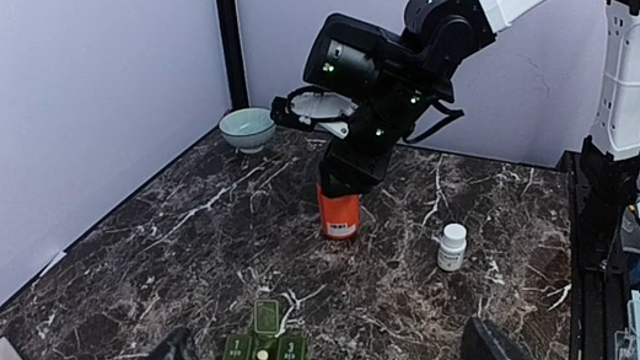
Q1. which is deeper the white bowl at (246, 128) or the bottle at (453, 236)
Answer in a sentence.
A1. Of the white bowl at (246, 128) and the bottle at (453, 236), the more distant from the viewpoint is the white bowl.

